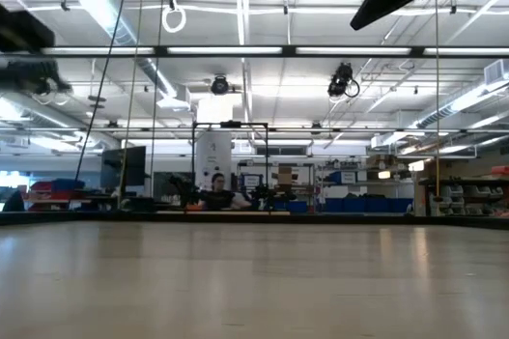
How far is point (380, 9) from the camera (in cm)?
29.1
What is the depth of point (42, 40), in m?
0.290
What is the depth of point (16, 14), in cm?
27.7
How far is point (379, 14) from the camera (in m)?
0.293
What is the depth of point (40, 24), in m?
0.288
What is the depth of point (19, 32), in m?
0.297
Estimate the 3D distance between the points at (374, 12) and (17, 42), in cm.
33.7
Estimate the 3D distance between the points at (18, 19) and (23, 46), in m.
0.028
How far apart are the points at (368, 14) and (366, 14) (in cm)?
0.2
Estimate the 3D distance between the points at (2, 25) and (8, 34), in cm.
4.3
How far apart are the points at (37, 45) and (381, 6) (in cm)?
33.0
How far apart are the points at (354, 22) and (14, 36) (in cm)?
33.5
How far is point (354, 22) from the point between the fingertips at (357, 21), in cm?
1.9
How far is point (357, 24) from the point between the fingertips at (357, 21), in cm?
1.9
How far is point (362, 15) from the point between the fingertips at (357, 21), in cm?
2.3
